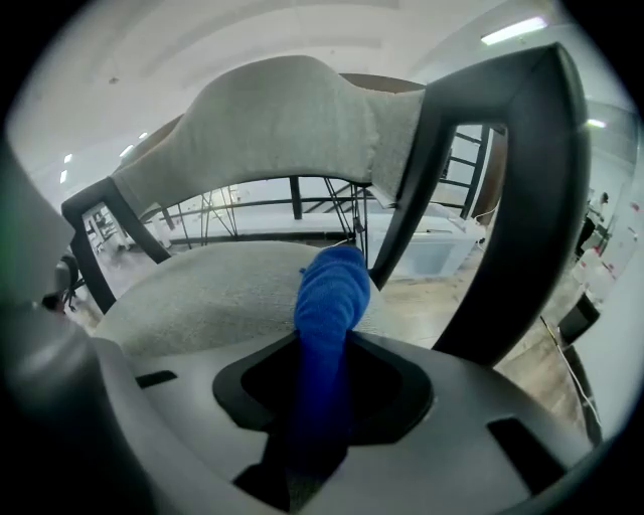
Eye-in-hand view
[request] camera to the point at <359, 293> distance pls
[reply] Depth: 115 mm.
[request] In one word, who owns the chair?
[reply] Unknown
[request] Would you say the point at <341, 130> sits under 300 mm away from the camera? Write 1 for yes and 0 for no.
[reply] 1
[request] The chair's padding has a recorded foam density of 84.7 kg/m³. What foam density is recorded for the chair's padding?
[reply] The recorded foam density is 84.7 kg/m³.
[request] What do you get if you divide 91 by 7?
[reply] It's 13
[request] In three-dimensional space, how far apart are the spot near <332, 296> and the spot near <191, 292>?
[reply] Around 176 mm, point to point.
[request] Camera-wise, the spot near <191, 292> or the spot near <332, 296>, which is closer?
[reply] That would be the spot near <332, 296>.
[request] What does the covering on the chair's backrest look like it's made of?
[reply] It looks like it is made of fabric.
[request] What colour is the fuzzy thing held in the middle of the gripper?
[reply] It is bright blue.
